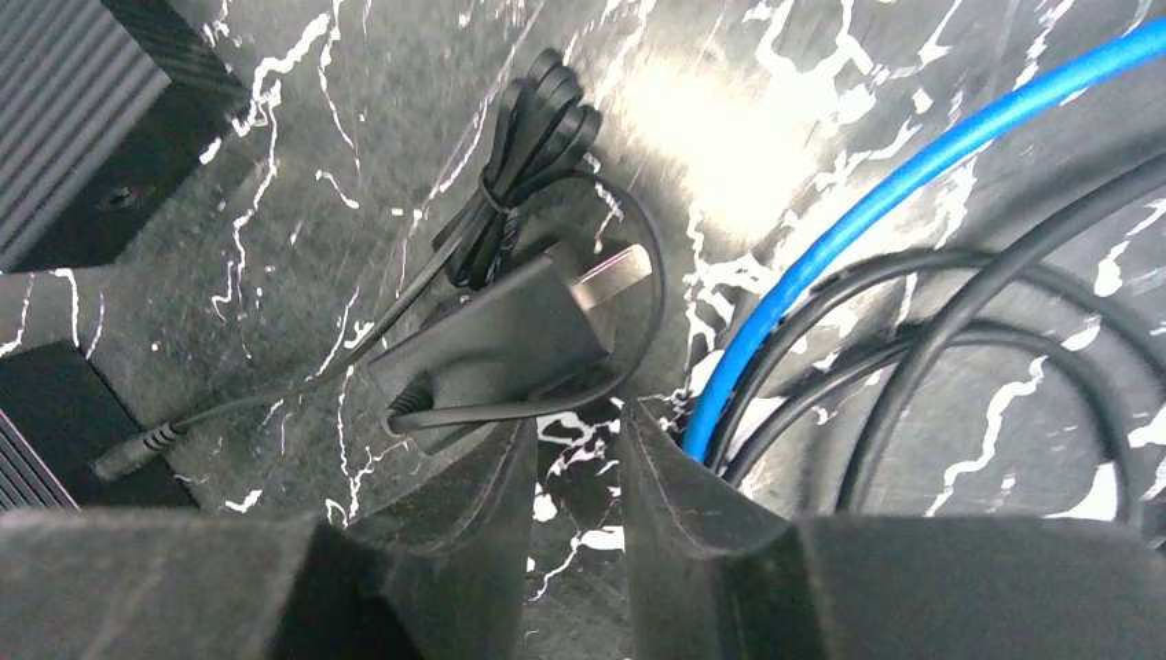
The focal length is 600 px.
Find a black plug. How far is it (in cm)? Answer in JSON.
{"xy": [520, 340], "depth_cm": 12.5}
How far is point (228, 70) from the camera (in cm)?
15.0
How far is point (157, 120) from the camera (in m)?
0.13
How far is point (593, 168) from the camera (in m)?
0.15
